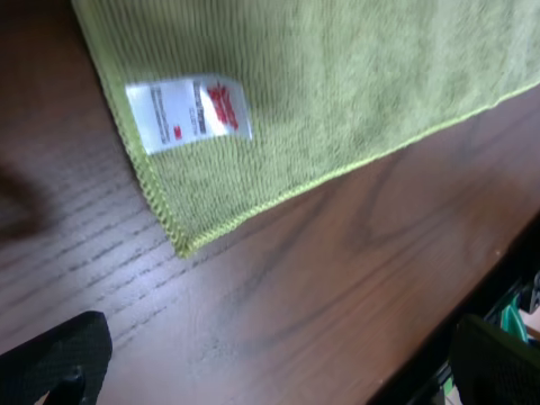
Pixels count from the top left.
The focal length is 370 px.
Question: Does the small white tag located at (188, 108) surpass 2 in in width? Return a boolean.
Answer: false

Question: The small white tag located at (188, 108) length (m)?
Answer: 0.04 m

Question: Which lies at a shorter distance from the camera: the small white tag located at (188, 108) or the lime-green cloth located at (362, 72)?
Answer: the small white tag

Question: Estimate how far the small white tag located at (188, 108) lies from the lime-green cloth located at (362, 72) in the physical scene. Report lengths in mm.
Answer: 82 mm

